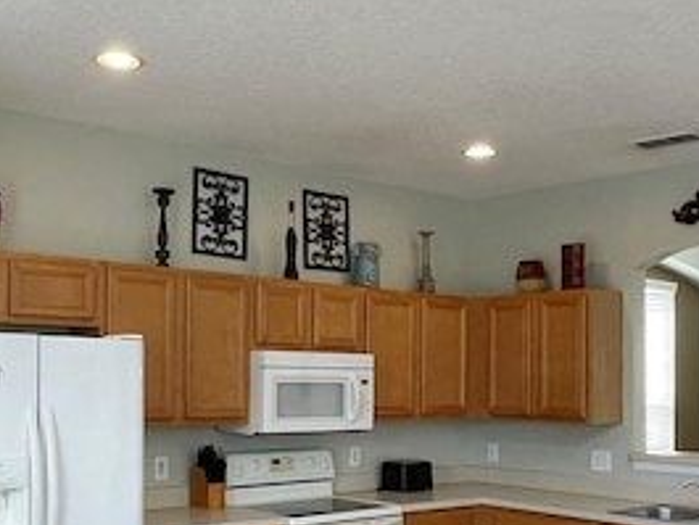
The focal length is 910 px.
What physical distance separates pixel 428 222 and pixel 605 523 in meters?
2.28

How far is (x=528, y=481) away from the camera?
5.76m

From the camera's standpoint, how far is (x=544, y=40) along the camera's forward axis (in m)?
3.36

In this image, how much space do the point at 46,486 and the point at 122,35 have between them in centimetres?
163

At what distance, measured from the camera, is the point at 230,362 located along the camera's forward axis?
444 cm

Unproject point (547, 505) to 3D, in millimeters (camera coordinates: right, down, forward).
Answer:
(1080, 1337, 4940)

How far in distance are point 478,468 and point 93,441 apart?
3.26 m

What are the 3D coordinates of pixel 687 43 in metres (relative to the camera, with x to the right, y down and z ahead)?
(1.16, -0.74, 3.40)

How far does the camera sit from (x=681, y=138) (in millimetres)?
4644

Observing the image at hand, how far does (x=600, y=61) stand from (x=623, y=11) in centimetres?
46

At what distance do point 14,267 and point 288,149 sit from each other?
164cm

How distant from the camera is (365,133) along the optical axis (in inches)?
178

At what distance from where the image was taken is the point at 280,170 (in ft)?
17.1

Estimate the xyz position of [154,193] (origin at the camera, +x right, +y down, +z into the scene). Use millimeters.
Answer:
(-986, -330, 4620)

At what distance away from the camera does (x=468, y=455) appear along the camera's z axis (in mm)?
6027

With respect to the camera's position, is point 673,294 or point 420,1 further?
point 673,294

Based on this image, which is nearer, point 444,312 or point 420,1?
point 420,1

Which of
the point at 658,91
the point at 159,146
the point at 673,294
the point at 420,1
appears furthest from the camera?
the point at 673,294

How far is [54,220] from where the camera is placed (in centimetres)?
428

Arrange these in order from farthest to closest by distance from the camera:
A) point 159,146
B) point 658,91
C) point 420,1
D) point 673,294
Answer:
point 673,294, point 159,146, point 658,91, point 420,1

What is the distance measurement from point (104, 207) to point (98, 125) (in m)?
0.38

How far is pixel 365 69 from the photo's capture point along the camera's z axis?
143 inches

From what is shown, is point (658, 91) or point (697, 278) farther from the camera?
point (697, 278)
